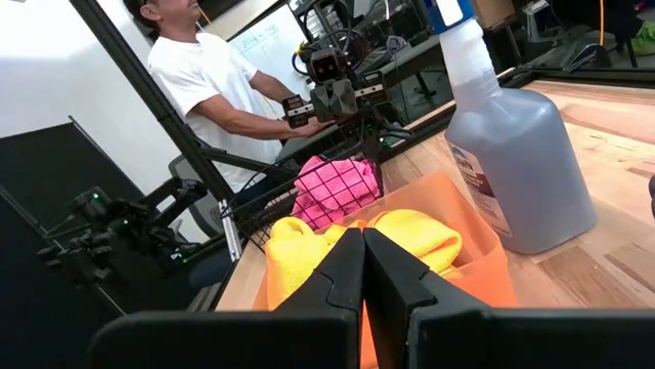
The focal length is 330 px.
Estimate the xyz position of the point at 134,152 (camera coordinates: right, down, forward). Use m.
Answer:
(-1.778, -0.300, 2.935)

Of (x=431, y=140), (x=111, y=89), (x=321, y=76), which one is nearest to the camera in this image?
(x=321, y=76)

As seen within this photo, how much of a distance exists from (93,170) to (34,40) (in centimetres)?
110.1

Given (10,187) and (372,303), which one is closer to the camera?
(372,303)

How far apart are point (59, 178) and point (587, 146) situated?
2.85 m

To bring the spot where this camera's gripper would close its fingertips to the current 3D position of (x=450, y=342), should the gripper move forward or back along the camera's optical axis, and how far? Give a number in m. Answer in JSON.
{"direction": "back", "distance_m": 0.065}

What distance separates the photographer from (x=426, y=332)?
52 millimetres

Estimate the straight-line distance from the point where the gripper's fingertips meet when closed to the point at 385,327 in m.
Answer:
0.04

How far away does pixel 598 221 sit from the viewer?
0.30 meters

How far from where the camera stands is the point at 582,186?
0.30 m

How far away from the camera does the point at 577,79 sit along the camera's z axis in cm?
58.7

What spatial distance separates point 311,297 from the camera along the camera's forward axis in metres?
0.06

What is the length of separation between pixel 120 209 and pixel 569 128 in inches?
36.72

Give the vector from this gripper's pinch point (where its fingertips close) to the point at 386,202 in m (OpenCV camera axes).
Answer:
(0.056, 0.002, 0.317)

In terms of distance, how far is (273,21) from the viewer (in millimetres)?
3716

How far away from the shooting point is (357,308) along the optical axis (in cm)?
6.1

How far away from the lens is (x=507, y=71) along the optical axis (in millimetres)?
799

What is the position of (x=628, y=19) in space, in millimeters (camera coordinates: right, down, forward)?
(2176, -1227, 2445)

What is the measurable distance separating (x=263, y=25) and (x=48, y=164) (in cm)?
251.0

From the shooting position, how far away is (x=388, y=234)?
34.1cm

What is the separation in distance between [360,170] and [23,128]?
9.467ft

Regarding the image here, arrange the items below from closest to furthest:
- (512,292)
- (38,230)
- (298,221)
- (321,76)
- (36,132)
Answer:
(512,292), (298,221), (321,76), (38,230), (36,132)

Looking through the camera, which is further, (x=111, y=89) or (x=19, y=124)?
(x=111, y=89)

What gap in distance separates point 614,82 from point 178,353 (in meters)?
0.68

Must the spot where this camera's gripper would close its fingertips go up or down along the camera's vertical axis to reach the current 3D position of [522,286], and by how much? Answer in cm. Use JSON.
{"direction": "down", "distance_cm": 6.9}

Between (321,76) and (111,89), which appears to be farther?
(111,89)

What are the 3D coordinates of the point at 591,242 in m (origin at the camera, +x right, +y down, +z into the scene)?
(0.225, 0.049, 0.289)
